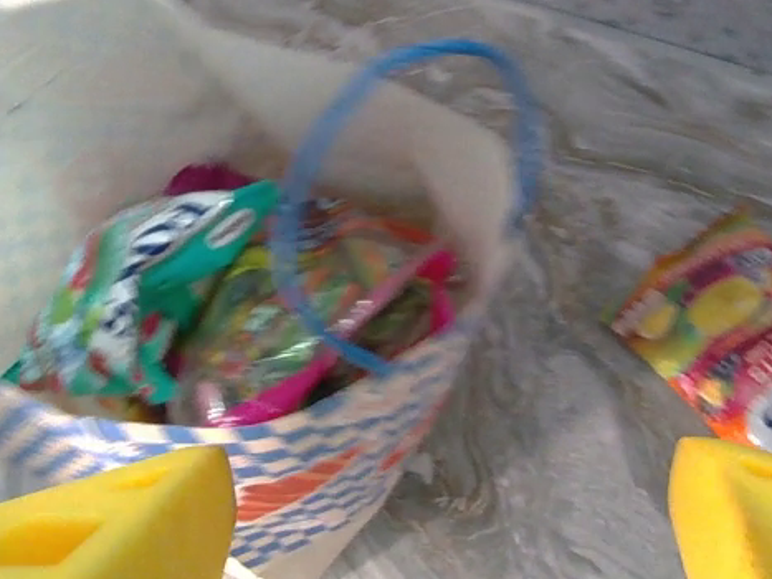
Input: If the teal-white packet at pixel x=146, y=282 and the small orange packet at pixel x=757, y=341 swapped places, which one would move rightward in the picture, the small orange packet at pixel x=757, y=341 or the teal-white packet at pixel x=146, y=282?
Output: the teal-white packet
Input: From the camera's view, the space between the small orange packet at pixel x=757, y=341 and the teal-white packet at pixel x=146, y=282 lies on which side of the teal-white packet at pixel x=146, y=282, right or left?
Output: right
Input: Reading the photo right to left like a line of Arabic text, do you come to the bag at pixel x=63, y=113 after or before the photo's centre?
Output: after
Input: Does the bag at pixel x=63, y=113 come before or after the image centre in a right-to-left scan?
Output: after
